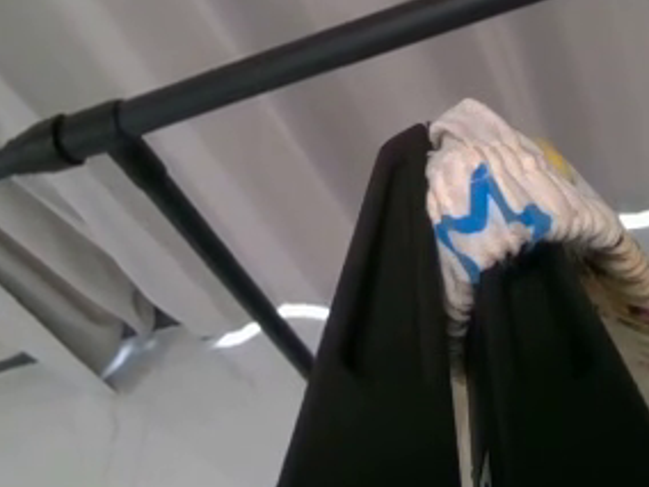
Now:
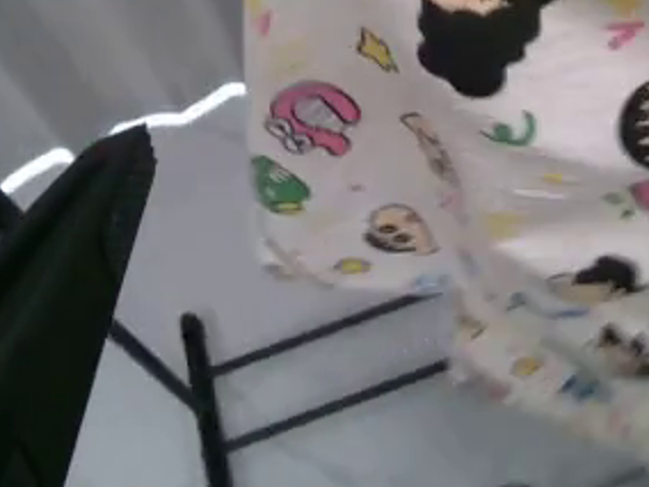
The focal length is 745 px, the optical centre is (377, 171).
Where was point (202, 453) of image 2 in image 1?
out of view
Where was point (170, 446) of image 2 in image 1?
out of view
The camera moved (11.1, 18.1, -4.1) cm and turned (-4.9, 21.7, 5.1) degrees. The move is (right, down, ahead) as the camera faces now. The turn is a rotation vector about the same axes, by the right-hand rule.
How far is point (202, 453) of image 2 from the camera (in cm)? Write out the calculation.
Same point in image 1: out of view, so can't triangulate
Estimated depth ≈ 121.0 cm
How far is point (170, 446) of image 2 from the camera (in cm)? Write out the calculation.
Same point in image 1: out of view, so can't triangulate
Estimated depth ≈ 125.0 cm
